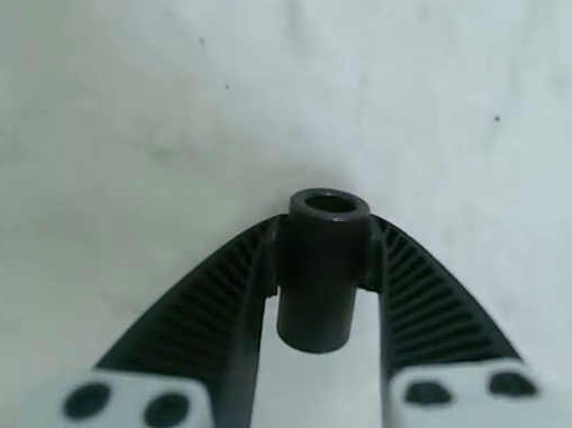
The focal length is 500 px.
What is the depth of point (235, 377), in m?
0.084
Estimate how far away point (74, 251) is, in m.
0.131
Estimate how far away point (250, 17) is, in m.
0.117
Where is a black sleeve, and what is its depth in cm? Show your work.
Pixel: (324, 266)
Endpoints: (326, 189), (326, 352)
Span in the image = 352 − 189 = 163 px
Real span ≈ 3.9 cm
Distance = focal length × real span ÷ span in the image = 500 × 3.9 ÷ 163 = 12.0 cm
